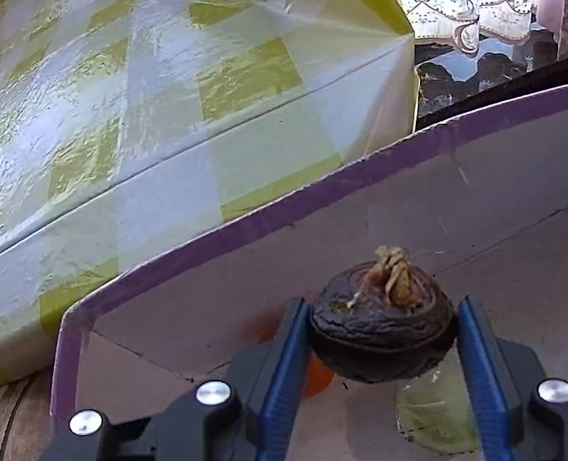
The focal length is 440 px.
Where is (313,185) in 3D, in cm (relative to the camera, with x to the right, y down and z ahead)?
(1.2, -1.8, 17.8)

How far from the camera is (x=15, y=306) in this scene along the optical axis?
0.693ft

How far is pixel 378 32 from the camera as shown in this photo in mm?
218

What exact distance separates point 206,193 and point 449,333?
132 millimetres

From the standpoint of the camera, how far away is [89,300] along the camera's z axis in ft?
0.595

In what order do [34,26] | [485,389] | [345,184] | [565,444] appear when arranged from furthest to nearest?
[34,26] → [345,184] → [485,389] → [565,444]

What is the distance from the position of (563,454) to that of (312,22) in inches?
10.08

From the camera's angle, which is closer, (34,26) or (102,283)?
(102,283)

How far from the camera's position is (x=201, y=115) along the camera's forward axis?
236 millimetres

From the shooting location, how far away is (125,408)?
0.201 m

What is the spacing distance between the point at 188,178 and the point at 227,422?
150 mm

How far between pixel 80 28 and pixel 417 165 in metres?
0.393

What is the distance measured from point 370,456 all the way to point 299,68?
21.6 cm

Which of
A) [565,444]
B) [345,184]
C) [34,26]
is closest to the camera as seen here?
[565,444]

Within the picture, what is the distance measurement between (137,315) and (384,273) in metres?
0.130

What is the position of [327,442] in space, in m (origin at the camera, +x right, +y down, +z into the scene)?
(0.019, 0.120, 0.230)

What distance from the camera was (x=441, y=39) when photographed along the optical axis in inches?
39.42

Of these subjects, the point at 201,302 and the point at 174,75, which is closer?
the point at 201,302

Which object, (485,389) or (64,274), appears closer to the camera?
(485,389)

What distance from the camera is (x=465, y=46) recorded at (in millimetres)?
992

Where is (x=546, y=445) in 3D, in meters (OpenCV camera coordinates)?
(0.044, 0.040, 0.062)

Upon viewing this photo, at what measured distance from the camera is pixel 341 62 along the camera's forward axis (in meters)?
0.218

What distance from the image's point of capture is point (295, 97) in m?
0.218
